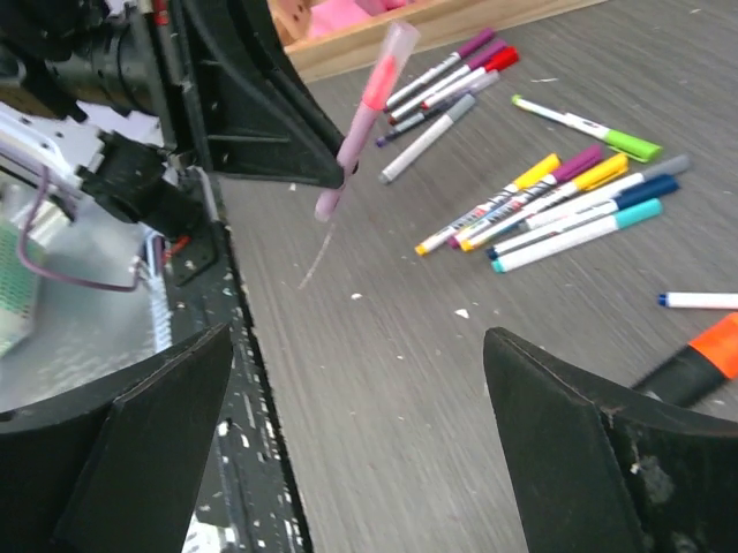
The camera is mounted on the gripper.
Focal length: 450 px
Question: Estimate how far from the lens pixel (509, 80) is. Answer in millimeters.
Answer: Somewhere near 447 mm.

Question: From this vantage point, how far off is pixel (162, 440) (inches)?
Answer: Depth: 3.9 in.

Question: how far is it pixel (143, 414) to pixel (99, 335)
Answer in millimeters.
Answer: Somewhere around 615 mm.

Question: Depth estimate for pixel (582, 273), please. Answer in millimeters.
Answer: 333 mm or so.

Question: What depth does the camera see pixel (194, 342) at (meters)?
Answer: 0.123 m, roughly.

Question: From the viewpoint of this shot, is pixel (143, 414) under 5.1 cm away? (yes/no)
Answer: no

